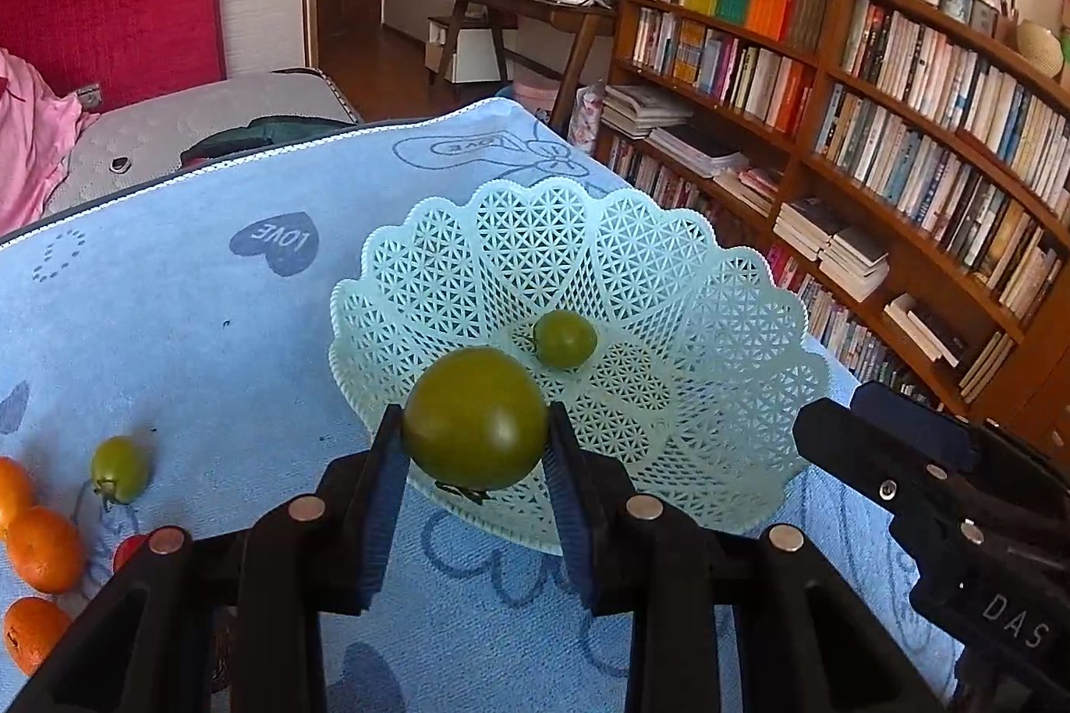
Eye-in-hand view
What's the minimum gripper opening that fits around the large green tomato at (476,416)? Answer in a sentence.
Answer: The large green tomato at (476,416) is approximately 1.3 in in width.
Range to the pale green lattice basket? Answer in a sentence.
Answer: Measured from the camera, the pale green lattice basket is 9.2 in away.
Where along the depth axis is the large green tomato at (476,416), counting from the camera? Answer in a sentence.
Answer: The z-distance from the camera to the large green tomato at (476,416) is 3.9 in.
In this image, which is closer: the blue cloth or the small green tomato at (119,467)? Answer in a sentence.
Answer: From the camera's viewpoint, the closer of the blue cloth and the small green tomato at (119,467) is the small green tomato.
